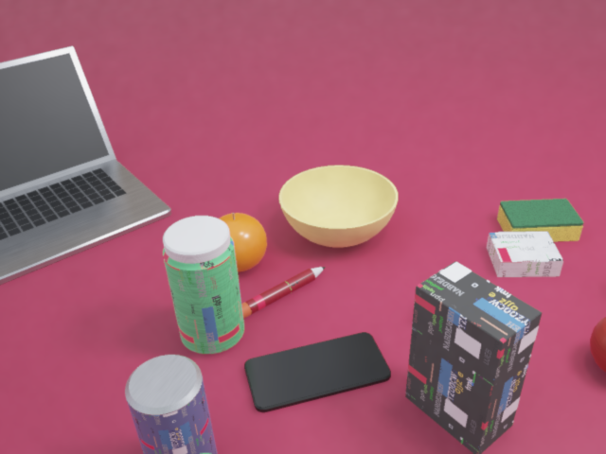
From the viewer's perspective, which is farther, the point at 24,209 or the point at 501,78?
the point at 501,78

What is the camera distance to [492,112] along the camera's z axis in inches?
48.10

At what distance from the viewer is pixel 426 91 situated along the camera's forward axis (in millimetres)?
1323

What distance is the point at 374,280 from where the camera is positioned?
31.56 inches

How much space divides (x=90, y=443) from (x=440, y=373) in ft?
1.182

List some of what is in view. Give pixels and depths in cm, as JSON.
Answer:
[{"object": "box", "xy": [469, 355], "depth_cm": 52.9}]

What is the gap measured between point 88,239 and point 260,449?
17.59 inches

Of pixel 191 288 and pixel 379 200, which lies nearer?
pixel 191 288

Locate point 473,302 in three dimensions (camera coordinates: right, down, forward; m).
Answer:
(0.152, 0.067, 0.530)

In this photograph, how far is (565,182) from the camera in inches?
38.94

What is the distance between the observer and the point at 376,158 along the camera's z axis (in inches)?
42.48

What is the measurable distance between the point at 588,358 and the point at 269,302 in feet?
1.245

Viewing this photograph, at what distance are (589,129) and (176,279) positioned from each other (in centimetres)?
88.4

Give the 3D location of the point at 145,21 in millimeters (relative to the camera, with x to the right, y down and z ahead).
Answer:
(-490, -640, 1855)

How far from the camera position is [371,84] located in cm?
136.6

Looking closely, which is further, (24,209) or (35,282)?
(24,209)

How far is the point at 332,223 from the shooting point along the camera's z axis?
0.908 metres

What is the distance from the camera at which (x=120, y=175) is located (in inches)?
40.85
